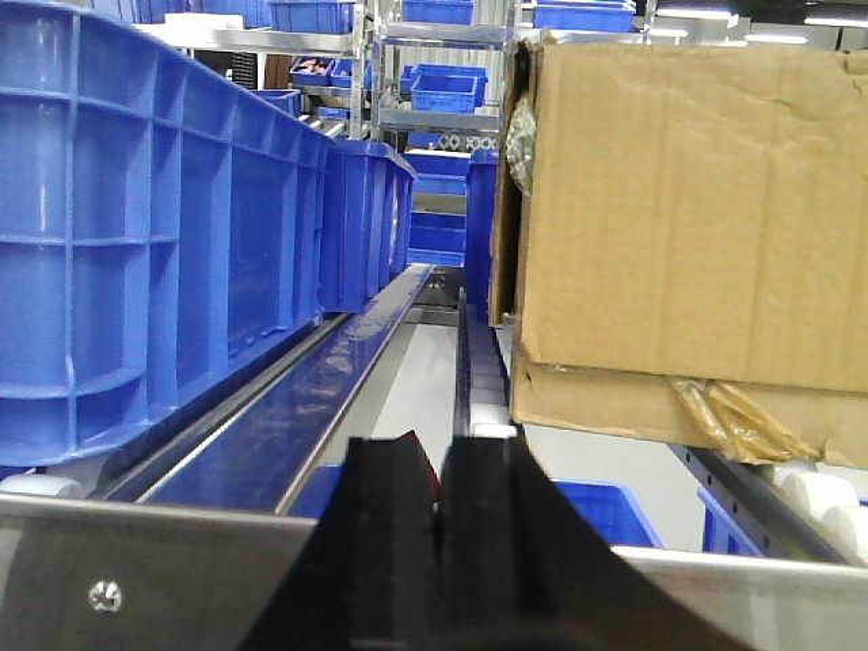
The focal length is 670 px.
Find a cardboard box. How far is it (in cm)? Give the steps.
Pixel: (678, 231)
Endpoints: (688, 443), (692, 46)
Apparent span = √((692 - 688)² + (443 - 46)²) = 397 px
Actual span ≈ 19.0 cm
Depth = focal length · actual span / apparent span = 670 · 19.0 / 397 = 32.1 cm
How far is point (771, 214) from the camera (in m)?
0.308
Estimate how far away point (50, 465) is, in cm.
25.0
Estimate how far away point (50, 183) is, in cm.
23.1
